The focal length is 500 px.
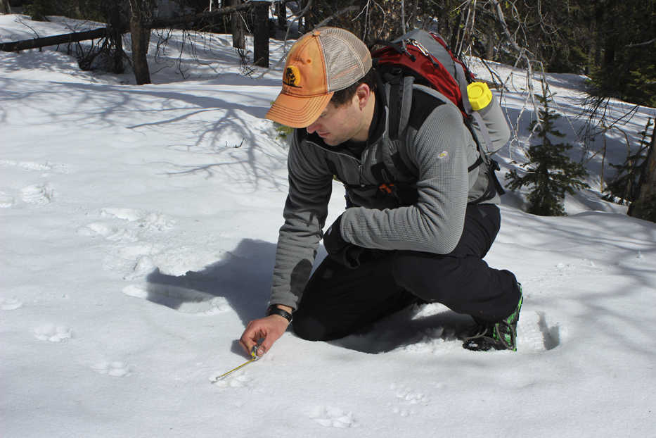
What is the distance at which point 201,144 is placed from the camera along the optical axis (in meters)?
4.62

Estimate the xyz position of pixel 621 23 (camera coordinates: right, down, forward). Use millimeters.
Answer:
(5049, -3360, 8594)

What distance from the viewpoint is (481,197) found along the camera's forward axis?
222cm

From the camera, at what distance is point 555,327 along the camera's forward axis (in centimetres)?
217

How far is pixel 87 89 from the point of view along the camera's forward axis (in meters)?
5.98

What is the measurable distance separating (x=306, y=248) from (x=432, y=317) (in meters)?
0.75

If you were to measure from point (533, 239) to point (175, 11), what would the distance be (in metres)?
18.5

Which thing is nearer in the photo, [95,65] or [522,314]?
[522,314]

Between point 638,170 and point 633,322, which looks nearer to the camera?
point 633,322

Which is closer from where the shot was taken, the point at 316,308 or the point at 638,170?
the point at 316,308

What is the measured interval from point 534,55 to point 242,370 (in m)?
4.61

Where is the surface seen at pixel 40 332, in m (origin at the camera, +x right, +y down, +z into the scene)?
(-1.09, 0.43, 1.90)

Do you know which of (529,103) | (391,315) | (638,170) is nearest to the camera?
(391,315)

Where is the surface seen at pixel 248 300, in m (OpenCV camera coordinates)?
(-0.41, 0.42, 2.56)

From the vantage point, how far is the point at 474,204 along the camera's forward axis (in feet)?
7.31

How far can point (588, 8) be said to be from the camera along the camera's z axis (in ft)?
29.5

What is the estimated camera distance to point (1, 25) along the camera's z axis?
45.0 ft

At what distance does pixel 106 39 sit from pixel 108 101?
21.6 feet

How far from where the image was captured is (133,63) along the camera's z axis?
1015 centimetres

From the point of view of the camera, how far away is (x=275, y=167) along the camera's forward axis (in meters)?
4.54

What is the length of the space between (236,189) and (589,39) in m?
8.71

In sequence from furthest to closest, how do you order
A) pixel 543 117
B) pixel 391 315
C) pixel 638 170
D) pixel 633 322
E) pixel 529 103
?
pixel 529 103
pixel 638 170
pixel 543 117
pixel 391 315
pixel 633 322

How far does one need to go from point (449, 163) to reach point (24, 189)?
2.94m
